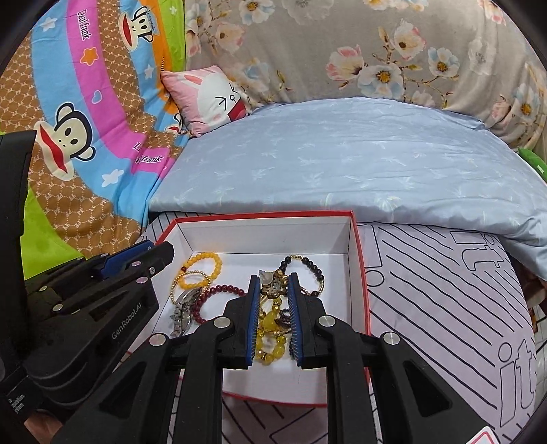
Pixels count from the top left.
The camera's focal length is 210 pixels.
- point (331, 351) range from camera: 6.1 cm
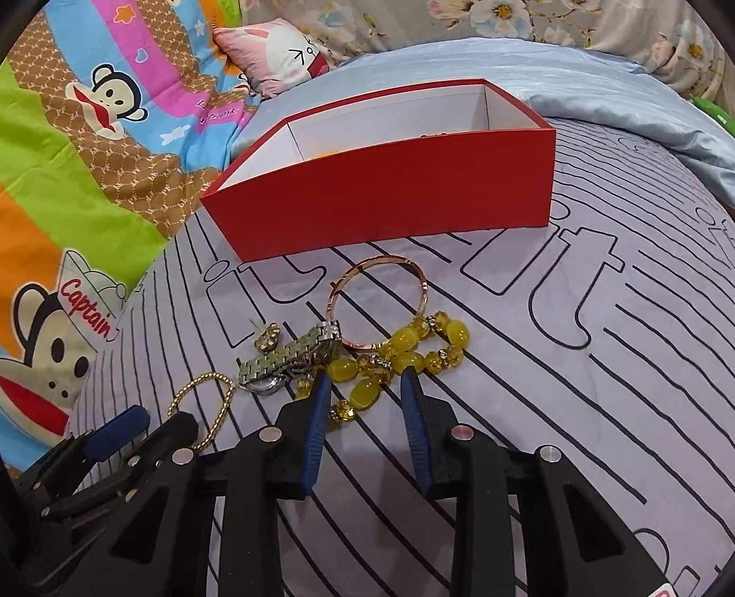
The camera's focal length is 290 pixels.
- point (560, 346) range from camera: 11.5 cm
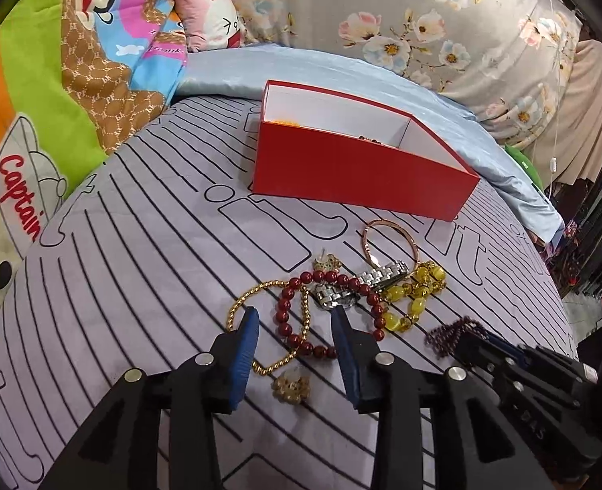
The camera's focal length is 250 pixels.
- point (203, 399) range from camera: 5.6 cm
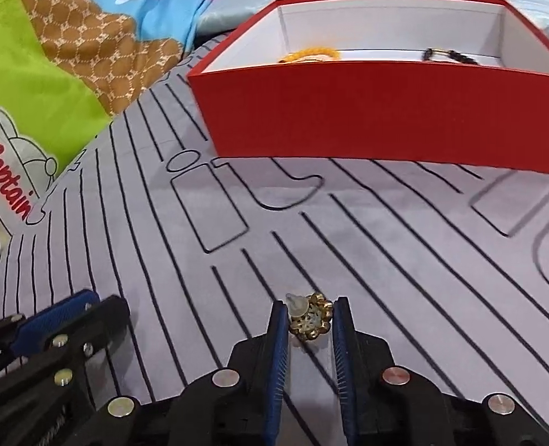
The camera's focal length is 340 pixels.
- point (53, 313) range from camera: 13.9 cm
